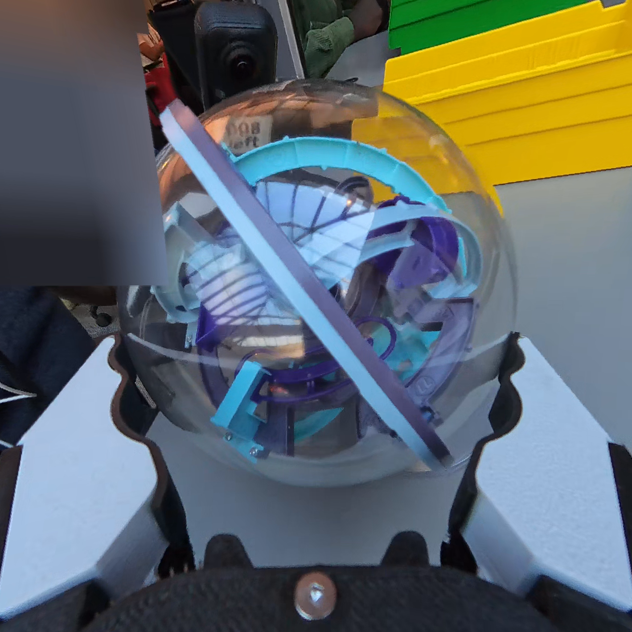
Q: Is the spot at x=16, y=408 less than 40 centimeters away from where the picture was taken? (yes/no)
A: yes
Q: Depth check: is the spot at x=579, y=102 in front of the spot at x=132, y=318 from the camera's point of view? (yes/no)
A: no
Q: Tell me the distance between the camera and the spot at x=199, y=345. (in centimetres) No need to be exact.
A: 10
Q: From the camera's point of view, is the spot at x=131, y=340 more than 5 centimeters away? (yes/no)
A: yes
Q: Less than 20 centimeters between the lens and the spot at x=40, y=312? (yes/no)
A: no
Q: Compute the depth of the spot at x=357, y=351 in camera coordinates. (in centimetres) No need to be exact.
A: 8
